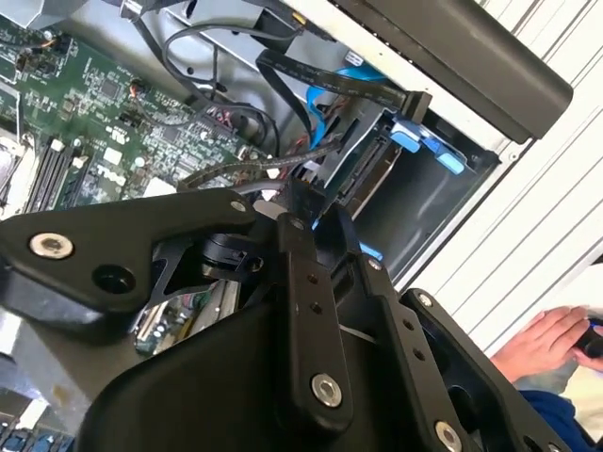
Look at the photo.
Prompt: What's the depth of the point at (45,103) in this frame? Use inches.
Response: 12.4

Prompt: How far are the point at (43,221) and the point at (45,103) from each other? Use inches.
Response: 12.3

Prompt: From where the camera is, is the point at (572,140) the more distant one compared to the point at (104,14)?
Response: yes

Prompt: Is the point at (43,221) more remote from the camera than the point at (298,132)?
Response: no

